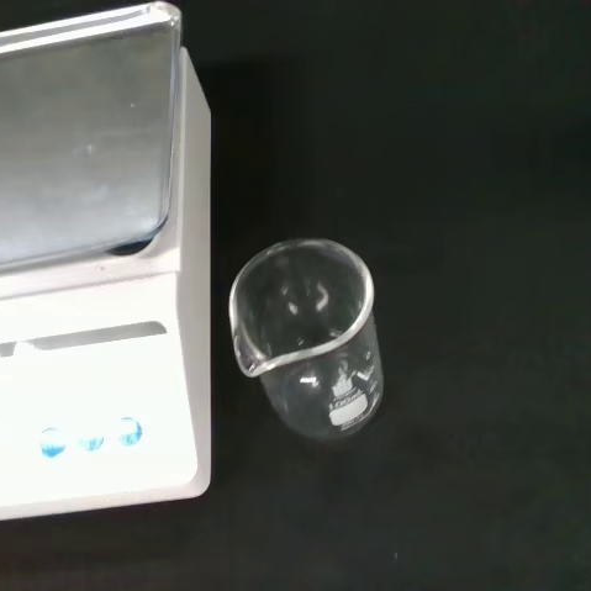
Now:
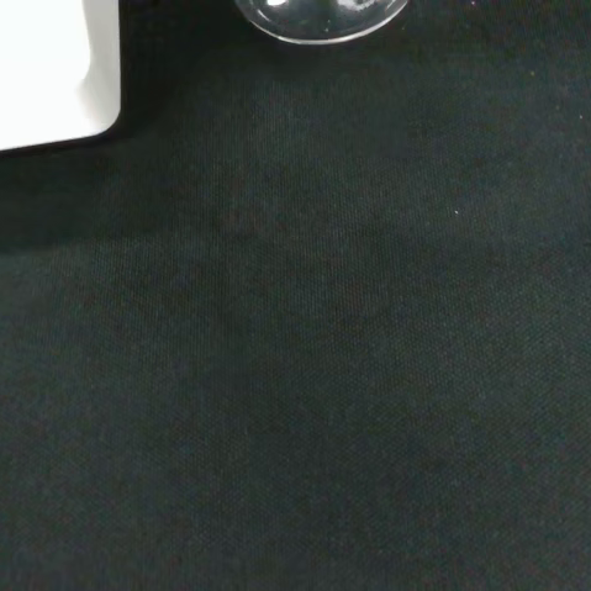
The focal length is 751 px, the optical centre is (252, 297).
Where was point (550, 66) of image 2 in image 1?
[451, 463]
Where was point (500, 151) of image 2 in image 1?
[420, 518]
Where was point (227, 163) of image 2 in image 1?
[268, 513]
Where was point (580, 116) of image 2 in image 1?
[466, 499]
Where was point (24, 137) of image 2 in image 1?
[158, 501]
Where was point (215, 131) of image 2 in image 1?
[262, 490]
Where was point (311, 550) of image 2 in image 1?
out of view
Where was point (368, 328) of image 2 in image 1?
out of view
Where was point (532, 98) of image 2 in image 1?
[440, 484]
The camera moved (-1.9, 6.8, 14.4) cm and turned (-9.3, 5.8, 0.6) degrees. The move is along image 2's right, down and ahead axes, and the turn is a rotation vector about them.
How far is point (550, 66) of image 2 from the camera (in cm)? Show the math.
In image 1: (451, 463)
Lens distortion: small
With the camera's turn undone = (451, 463) rotated by (9.3, -5.8, -0.6) degrees = (369, 335)
Parallax in y = 335 - 66 = 269 px
Pixels from centre = 335 - 297 = 38 px
Depth = (focal length * move down - pixels from centre * move ahead) / parallax = (751 * 6.8 - 38 * 14.4) / 269 = (5106.8 - 547.2) / 269 = 4559.6 / 269 = 17.0 cm
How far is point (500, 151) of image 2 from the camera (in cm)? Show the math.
In image 1: (420, 518)
Lens distortion: small
With the camera's turn undone = (420, 518) rotated by (9.3, -5.8, -0.6) degrees = (339, 387)
Parallax in y = 387 - 151 = 236 px
Pixels from centre = 387 - 297 = 90 px
Depth = (focal length * move down - pixels from centre * move ahead) / parallax = (751 * 6.8 - 90 * 14.4) / 236 = (5106.8 - 1296) / 236 = 3810.8 / 236 = 16.1 cm
